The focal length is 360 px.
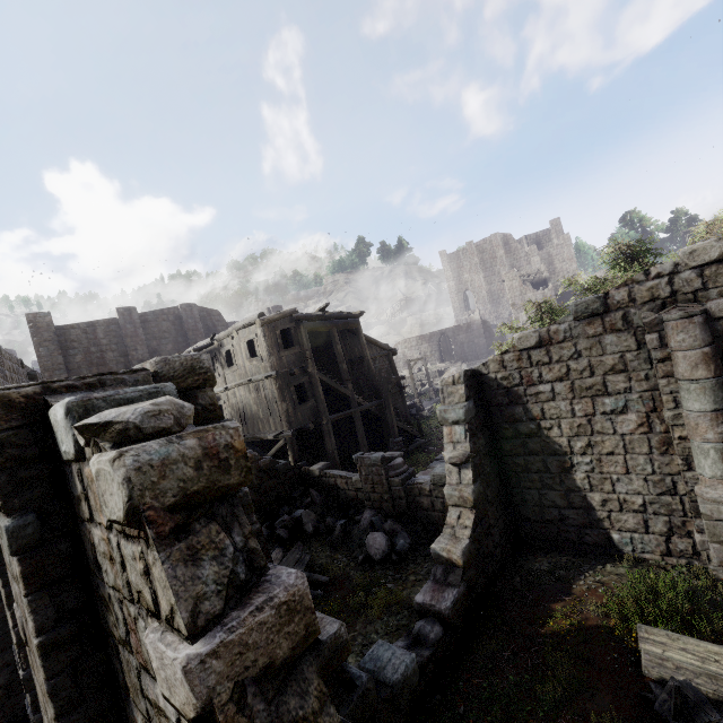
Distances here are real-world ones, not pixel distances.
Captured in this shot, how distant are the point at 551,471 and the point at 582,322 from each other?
156 inches

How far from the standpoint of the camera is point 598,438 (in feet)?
28.7

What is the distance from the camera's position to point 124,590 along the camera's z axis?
2.43m

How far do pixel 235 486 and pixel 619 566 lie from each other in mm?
10042

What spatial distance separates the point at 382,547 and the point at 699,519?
7.83m

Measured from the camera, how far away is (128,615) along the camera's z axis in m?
2.48

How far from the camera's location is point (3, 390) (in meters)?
3.01

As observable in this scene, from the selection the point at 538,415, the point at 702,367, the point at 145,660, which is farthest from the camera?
the point at 538,415

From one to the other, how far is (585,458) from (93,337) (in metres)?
30.2

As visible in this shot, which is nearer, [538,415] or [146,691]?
[146,691]

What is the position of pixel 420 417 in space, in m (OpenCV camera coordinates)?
(5.16, 4.86, 31.44)

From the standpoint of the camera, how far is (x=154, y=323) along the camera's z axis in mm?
28188

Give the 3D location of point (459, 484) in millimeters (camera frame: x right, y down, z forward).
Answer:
(2496, 3131, 9234)

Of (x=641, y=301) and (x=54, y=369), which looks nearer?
(x=641, y=301)

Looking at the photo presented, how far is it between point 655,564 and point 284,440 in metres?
13.7

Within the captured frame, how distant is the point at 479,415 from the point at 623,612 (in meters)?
4.92

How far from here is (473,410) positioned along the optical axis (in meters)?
9.76

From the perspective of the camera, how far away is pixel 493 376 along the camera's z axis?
1015cm

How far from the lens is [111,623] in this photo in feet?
9.30

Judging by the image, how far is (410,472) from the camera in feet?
43.0

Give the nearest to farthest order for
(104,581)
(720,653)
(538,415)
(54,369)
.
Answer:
1. (104,581)
2. (720,653)
3. (538,415)
4. (54,369)

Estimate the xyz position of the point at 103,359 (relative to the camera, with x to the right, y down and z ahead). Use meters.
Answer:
(-18.54, -0.12, 25.97)

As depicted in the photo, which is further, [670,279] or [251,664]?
[670,279]
